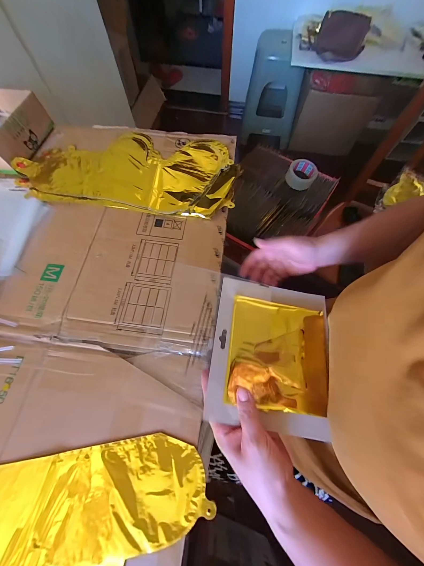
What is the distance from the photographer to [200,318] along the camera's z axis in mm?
344

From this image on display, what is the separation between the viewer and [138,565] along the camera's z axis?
9.41 inches

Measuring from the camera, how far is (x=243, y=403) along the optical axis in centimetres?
24.1

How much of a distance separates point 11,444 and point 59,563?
0.476 ft

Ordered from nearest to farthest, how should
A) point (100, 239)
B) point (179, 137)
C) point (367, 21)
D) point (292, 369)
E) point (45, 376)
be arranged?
point (292, 369) → point (45, 376) → point (100, 239) → point (179, 137) → point (367, 21)

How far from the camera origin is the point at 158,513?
252 millimetres

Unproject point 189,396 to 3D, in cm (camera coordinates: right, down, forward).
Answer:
(-3.3, 16.4, 30.2)

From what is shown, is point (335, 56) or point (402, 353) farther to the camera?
point (335, 56)

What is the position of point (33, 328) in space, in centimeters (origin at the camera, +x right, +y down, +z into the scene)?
(-28.6, 7.2, 33.5)

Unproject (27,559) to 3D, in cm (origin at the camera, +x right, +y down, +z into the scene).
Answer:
(-20.8, 31.1, 23.6)

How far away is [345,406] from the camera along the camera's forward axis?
0.21m

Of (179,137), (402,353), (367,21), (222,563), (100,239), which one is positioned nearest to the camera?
(402,353)

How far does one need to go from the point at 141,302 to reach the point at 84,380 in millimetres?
137

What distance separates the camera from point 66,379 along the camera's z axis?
307 millimetres

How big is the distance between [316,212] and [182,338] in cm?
69.4

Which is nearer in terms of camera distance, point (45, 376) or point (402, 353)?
point (402, 353)

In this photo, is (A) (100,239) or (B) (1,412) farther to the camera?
(A) (100,239)

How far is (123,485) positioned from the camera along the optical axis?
0.27 m

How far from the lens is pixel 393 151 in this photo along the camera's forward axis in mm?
1735

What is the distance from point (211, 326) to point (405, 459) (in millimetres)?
243

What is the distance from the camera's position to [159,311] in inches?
13.67

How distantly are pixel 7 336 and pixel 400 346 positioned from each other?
517mm

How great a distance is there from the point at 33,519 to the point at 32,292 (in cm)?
30.3
